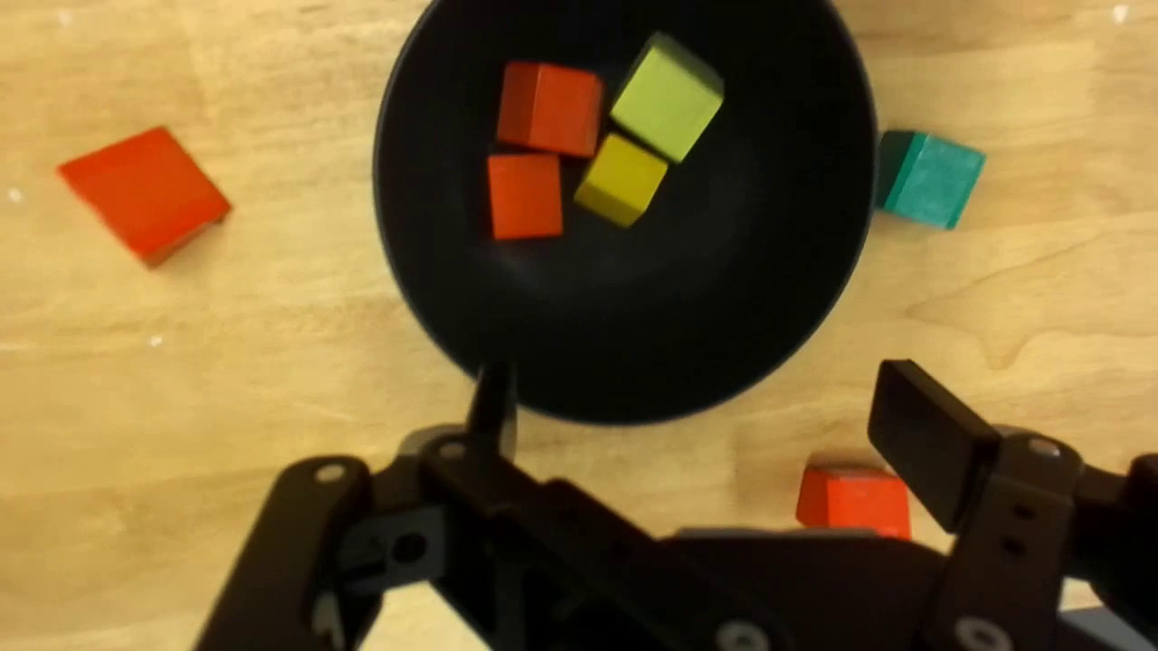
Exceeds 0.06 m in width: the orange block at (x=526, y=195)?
nope

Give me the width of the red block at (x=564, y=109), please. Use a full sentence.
The breadth of the red block at (x=564, y=109) is about 0.039 m.

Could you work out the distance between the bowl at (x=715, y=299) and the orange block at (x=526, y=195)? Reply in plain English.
Straight-line distance, the bowl to the orange block at (x=526, y=195): 0.091 m.

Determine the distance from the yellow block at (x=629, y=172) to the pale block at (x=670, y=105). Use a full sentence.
Going straight from the yellow block at (x=629, y=172) to the pale block at (x=670, y=105) covers 0.030 m.

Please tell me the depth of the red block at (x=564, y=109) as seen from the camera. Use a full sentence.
The z-distance from the camera to the red block at (x=564, y=109) is 0.240 m.

